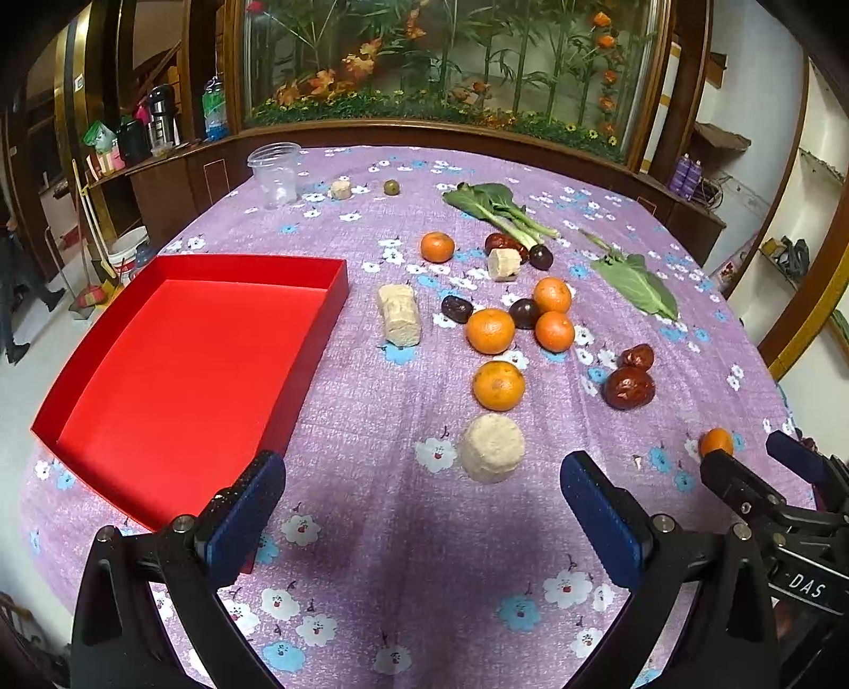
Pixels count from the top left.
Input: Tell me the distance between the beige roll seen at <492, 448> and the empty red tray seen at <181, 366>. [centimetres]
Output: 23.6 centimetres.
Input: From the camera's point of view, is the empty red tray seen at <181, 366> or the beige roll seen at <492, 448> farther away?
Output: The empty red tray.
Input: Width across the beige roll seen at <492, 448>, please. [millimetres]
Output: 39 millimetres.
